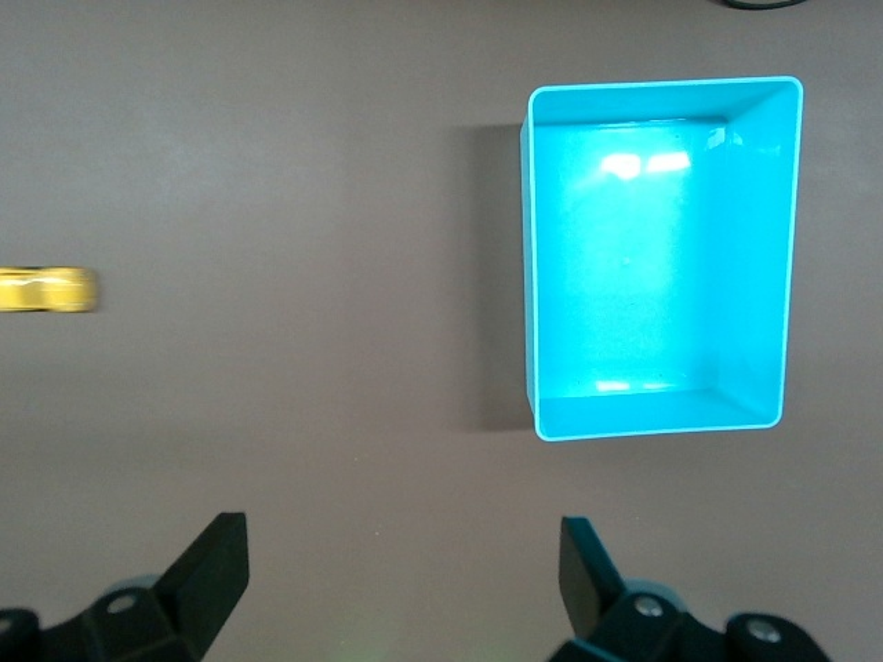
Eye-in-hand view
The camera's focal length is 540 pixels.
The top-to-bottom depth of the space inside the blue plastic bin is 4 in.
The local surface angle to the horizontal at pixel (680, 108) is 85°.
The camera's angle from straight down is 10°.
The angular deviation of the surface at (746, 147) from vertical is 5°.
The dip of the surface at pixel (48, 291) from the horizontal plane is 8°.
